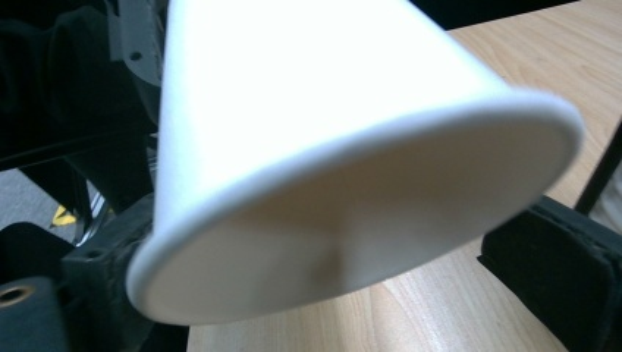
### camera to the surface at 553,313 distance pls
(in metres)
0.068 metres

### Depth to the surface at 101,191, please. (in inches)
17.0 inches

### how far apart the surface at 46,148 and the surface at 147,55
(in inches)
14.7 inches

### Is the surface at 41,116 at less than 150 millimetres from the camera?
No

